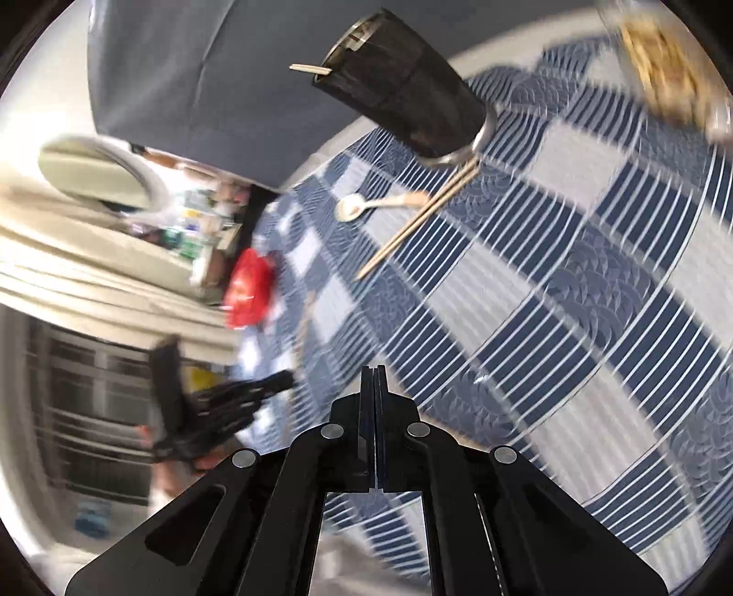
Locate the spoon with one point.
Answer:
(366, 206)

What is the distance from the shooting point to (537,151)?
190 mm

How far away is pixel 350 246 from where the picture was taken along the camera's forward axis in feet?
1.245

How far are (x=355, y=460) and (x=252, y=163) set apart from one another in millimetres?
733

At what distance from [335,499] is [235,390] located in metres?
0.189

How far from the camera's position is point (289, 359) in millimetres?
454

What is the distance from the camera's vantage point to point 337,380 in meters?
0.345

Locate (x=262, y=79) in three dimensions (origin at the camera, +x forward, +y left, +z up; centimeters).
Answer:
(34.0, 17.4, 38.1)

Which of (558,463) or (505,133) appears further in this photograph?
(505,133)

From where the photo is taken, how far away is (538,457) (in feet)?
0.501

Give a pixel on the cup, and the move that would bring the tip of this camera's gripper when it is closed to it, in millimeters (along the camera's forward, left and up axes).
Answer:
(403, 96), offset (60, -31, 212)

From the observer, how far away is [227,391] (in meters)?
0.286

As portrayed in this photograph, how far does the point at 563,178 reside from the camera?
170 mm

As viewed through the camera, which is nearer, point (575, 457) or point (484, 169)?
point (575, 457)

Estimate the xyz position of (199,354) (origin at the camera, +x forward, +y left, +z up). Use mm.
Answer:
(1152, 784, -235)

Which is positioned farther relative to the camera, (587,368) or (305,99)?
(305,99)

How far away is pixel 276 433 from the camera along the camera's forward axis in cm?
45.2

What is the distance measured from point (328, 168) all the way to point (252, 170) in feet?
0.962

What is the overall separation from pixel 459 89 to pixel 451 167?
0.088 metres
